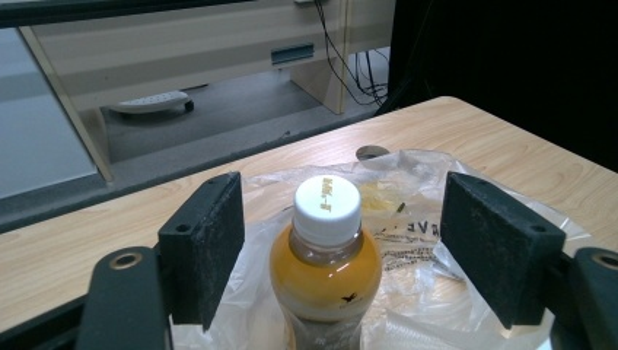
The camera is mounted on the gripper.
how far is it pixel 276,134 to pixel 99,229
A. 76.7 cm
B. 130.7 cm
-> B
What's the depth to pixel 276,134?
A. 251.3 cm
B. 162.0 cm
-> B
How far is pixel 99,229 from where the picture was taken?
A. 16.9 cm
B. 34.1 cm
C. 48.5 cm
D. 24.0 cm
-> B
